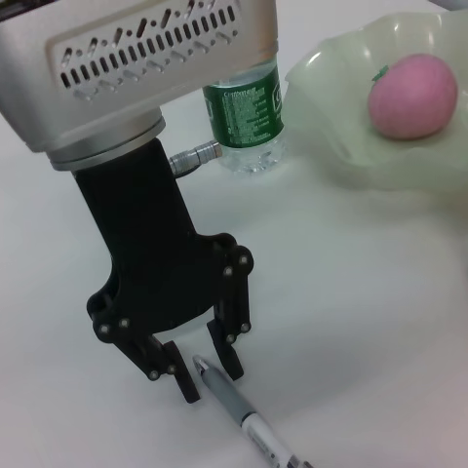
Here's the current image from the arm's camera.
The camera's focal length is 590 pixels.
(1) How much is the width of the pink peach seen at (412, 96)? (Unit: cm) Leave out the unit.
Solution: 6.4
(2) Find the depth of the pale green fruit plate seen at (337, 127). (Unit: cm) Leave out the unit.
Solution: 49.2
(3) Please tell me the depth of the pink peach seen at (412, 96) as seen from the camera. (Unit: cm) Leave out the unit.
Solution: 43.5
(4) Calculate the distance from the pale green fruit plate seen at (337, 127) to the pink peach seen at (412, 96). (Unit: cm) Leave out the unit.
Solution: 7.2
